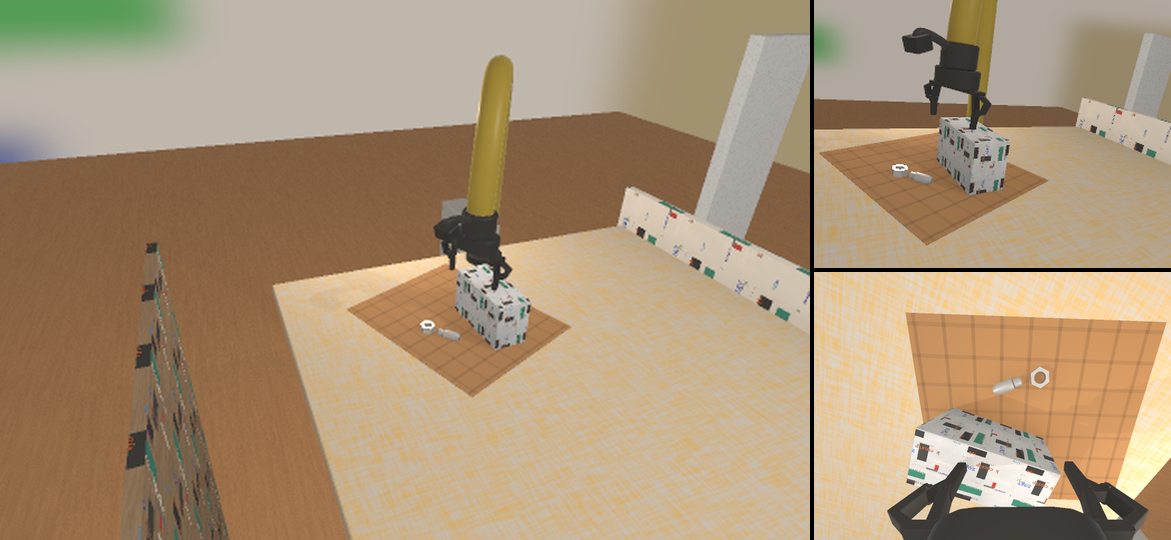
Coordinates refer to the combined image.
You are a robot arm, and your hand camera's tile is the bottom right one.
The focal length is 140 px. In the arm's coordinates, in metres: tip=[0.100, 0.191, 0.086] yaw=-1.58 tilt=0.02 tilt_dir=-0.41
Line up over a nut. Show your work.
Nut: at (1045, 377)
Going straight down, the gripper lands at: (1014, 463)
Error right in the picture ≈ 0.047 m
Error up in the picture ≈ 0.083 m
Picture right, in the arm's axes = (cos(yaw), sin(yaw)) = (cos(-1.58), sin(-1.58)) = (-0.009, -1.000)
Picture up, in the arm's axes = (-sin(yaw), cos(yaw)) = (1.000, -0.009)
Move = error right × picture right + error up × picture up = 0.047 × (-0.009, -1.000) + 0.083 × (1.000, -0.009) = (0.083, -0.048) m
New position = tip + move = (0.100, 0.191) + (0.083, -0.048) = (0.183, 0.143) m
Length of the move = √(0.083² + (-0.048)²) = 0.096 m
Lined up before the move (within 0.02 m)? 0.096 ≥ 0.02, so no
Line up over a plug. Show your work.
Plug: at (1007, 386)
Going straight down, the gripper lands at: (1014, 463)
Error right in the picture ≈ -0.009 m
Error up in the picture ≈ 0.073 m
Picture right, in the arm's axes = (cos(yaw), sin(yaw)) = (cos(-1.58), sin(-1.58)) = (-0.009, -1.000)
Picture up, in the arm's axes = (-sin(yaw), cos(yaw)) = (1.000, -0.009)
Move = error right × picture right + error up × picture up = -0.009 × (-0.009, -1.000) + 0.073 × (1.000, -0.009) = (0.073, 0.008) m
New position = tip + move = (0.100, 0.191) + (0.073, 0.008) = (0.173, 0.199) m
Length of the move = √(0.073² + 0.008²) = 0.073 m
Lined up before the move (within 0.02 m)? 0.073 ≥ 0.02, so no
